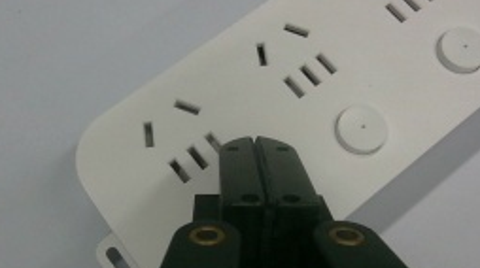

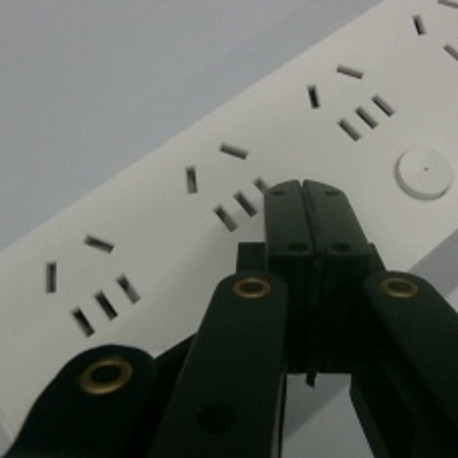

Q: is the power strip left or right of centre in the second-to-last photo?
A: right
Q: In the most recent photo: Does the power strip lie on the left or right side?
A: right
